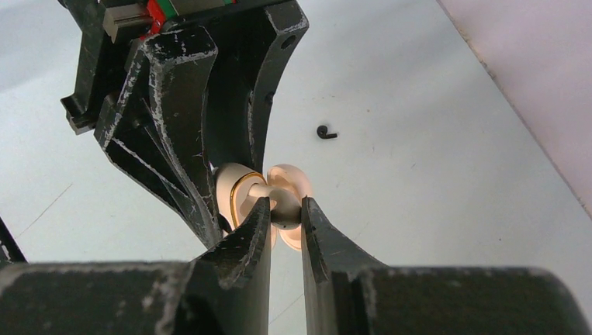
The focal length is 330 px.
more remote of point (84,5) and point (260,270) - point (84,5)
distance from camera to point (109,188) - 37.6 cm
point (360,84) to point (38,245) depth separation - 15.7 cm
